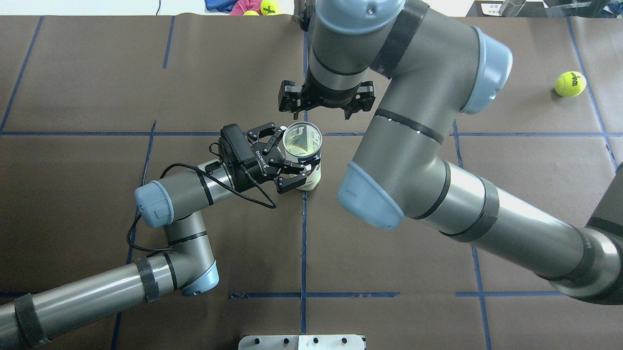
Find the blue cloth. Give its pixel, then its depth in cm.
(222, 6), 117.3 cm
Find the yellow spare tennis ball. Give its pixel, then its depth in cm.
(267, 7), 112.4 cm
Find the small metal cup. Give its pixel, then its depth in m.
(508, 8), 1.076 m
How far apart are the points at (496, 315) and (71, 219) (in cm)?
100.1
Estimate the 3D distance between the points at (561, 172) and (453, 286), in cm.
41.5
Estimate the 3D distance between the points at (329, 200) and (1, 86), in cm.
95.0
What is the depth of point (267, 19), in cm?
103.2
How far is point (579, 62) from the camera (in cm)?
98.7
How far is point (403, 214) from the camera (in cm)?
34.8
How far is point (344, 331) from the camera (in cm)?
72.6
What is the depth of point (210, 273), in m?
0.656
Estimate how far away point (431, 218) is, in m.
0.361
